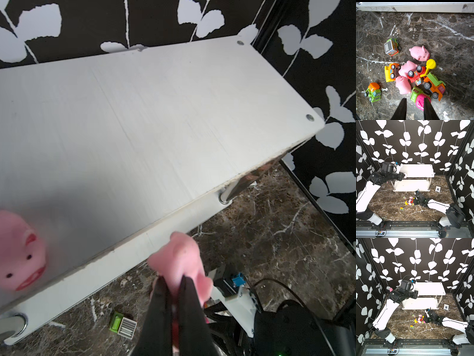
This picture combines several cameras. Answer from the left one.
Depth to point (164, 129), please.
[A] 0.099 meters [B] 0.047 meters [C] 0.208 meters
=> C
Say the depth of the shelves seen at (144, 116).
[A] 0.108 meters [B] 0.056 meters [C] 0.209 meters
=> C
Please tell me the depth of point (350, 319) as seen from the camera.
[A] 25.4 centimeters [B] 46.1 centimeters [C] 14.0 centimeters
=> A
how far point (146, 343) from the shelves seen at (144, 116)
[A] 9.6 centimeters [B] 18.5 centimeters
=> B
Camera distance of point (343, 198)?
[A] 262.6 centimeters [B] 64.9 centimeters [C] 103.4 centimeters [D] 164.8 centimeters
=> B
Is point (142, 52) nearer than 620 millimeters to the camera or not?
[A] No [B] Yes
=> B
